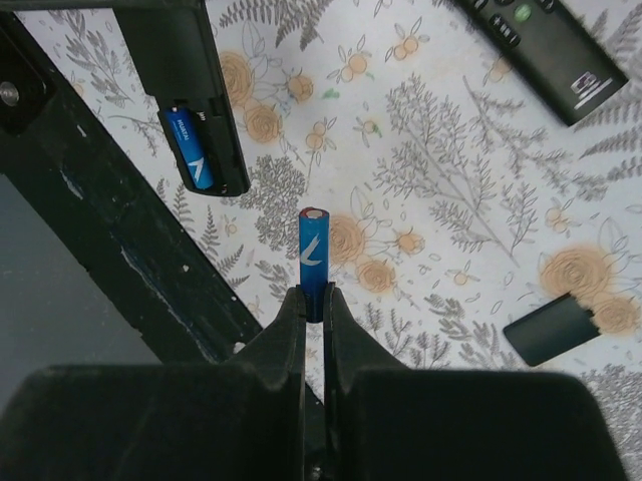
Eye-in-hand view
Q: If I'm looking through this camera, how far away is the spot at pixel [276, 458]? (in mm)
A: I'd estimate 56 millimeters.
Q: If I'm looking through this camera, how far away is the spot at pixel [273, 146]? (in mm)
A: I'd estimate 302 millimeters.
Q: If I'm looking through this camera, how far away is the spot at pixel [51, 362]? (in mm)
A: I'd estimate 442 millimeters.
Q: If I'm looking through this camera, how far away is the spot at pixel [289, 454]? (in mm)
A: I'd estimate 63 millimeters.
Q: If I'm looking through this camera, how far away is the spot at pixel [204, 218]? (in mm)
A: I'd estimate 336 millimeters.
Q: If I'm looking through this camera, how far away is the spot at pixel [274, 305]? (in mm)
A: I'd estimate 345 millimeters.
